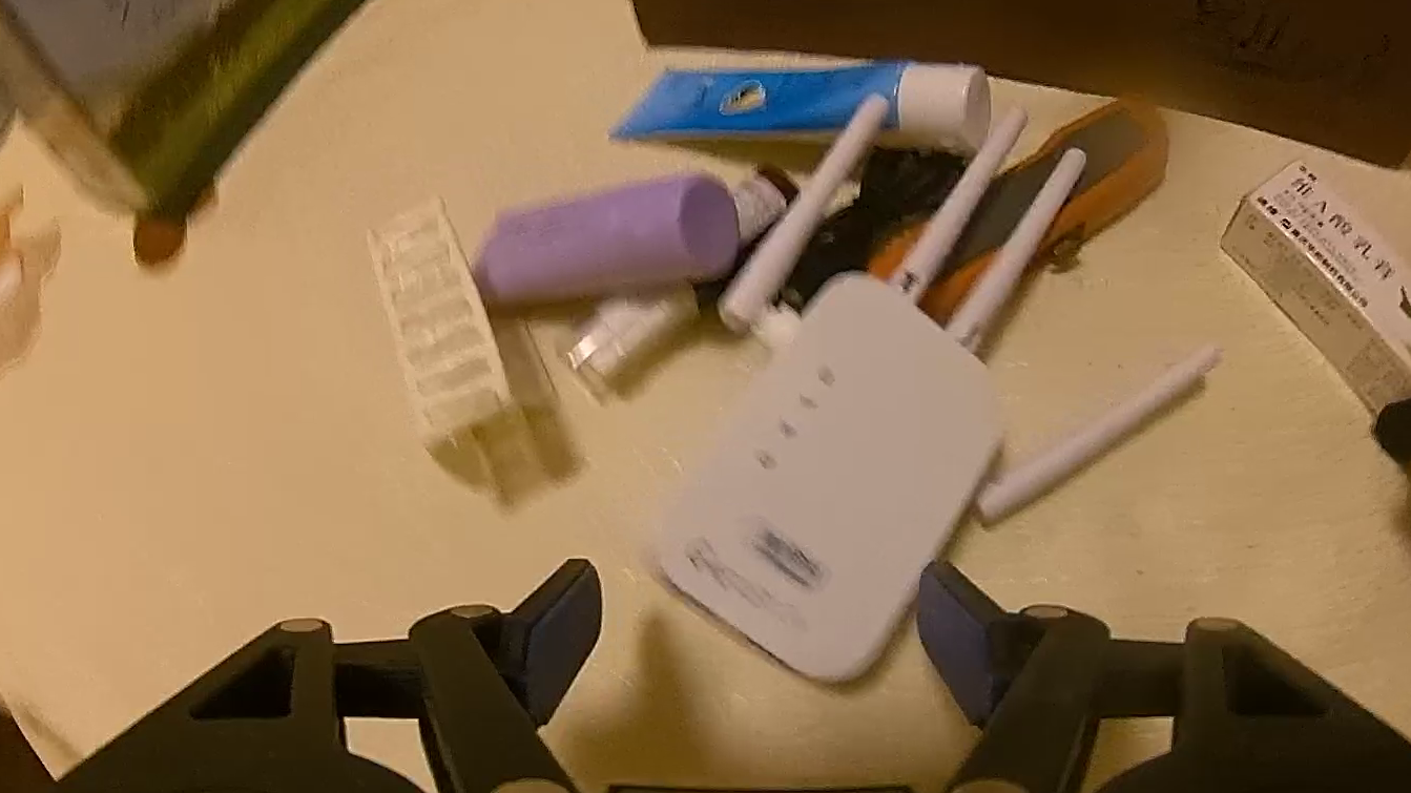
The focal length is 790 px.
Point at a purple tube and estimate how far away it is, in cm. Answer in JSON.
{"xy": [665, 231], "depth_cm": 19.7}
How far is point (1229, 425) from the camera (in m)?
0.207
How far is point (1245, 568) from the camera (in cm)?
18.7
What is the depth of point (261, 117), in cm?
33.5
